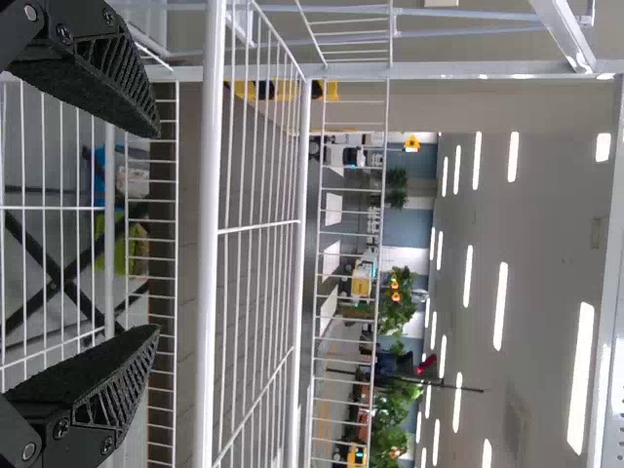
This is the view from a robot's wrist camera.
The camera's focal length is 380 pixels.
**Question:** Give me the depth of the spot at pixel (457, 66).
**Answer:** Maybe 42.7cm.

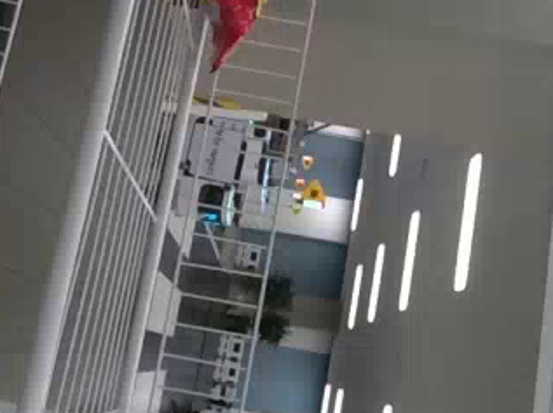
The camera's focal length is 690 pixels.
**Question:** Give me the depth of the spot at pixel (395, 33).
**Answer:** Maybe 180.7cm.

